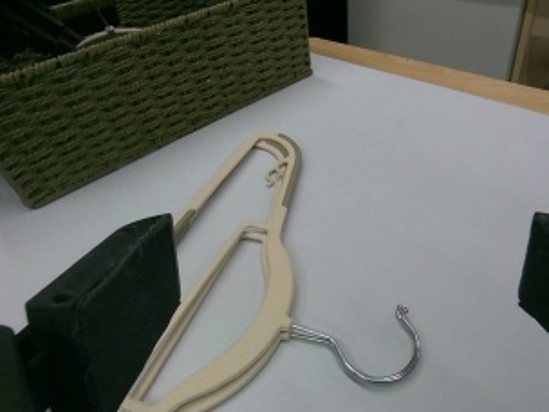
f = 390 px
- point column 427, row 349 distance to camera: 22 cm
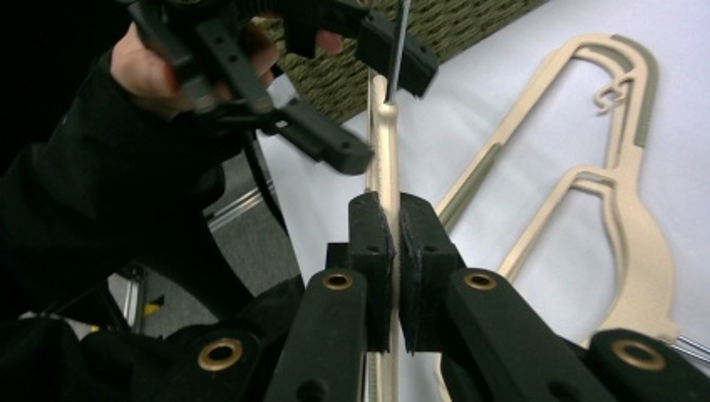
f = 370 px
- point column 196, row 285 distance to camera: 47 cm
